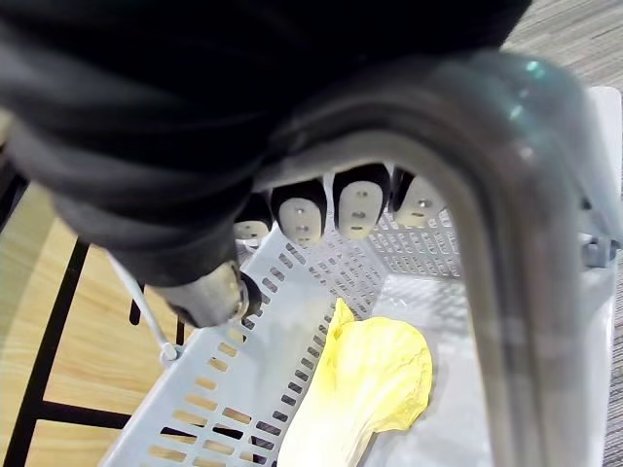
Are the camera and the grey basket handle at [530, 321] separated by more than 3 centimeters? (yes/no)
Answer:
yes
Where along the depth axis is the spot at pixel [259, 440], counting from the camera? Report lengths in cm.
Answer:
24.7 centimeters
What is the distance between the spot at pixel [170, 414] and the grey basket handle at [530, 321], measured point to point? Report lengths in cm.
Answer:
20.5 centimeters
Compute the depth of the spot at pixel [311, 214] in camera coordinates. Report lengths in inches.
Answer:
3.7 inches
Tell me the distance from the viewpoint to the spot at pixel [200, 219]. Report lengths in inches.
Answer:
2.5 inches
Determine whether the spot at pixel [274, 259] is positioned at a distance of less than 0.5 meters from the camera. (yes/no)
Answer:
yes
